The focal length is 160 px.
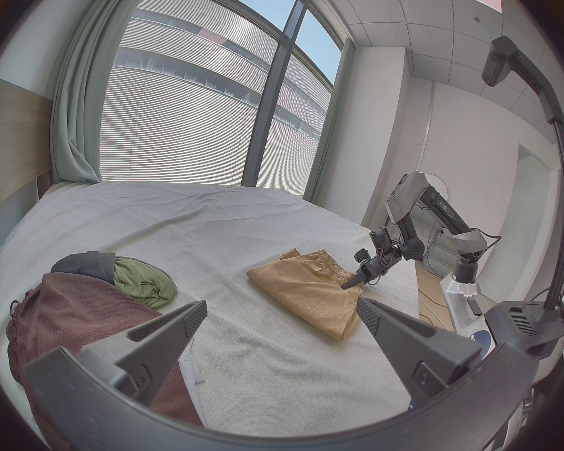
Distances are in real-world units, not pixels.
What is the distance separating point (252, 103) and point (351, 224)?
1.40 m

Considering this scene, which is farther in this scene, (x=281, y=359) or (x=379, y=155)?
(x=379, y=155)

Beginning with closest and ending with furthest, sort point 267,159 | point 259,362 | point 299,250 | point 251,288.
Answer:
point 259,362, point 251,288, point 299,250, point 267,159

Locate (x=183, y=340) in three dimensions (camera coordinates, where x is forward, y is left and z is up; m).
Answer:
(0.063, 0.049, -0.059)

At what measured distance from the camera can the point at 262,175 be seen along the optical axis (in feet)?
5.47

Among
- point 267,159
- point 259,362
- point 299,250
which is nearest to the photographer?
point 259,362

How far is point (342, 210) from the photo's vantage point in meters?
2.16

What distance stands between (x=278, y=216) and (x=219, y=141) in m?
0.91

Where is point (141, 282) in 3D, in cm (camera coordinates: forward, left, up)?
(22.3, 25.3, -10.5)

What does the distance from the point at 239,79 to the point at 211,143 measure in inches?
24.87

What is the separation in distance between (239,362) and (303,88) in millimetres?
2291

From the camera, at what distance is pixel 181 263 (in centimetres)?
34.8

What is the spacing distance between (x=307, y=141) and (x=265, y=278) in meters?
2.02

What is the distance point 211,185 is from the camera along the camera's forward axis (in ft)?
3.88

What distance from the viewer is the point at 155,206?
566mm

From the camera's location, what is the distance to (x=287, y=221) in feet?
2.75

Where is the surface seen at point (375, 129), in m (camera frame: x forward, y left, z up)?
(1.706, -1.214, 1.237)

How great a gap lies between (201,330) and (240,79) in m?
1.69

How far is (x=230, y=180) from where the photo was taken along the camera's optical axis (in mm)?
1477

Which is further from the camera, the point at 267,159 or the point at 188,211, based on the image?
the point at 267,159

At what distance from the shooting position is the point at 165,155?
0.93 meters

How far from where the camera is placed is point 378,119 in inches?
65.02

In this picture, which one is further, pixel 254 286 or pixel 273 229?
pixel 273 229
